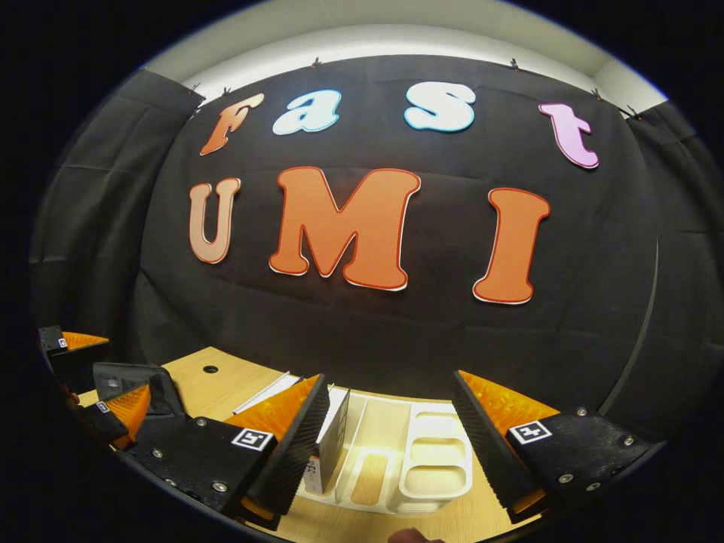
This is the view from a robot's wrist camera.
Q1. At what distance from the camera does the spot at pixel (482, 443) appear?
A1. 0.071 metres.

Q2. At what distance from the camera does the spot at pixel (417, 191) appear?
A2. 0.487 metres.

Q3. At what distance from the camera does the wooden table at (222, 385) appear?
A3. 0.557 metres.

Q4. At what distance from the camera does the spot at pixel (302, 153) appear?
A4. 0.552 metres.

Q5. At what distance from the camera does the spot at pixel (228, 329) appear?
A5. 0.710 metres.

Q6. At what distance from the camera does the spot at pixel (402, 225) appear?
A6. 0.507 metres.

